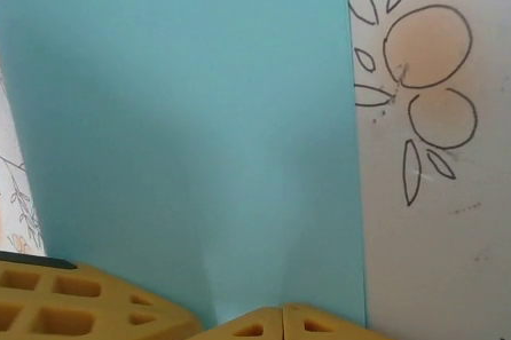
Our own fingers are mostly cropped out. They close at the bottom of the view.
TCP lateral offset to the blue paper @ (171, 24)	23 millimeters left.
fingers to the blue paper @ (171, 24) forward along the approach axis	26 millimeters.
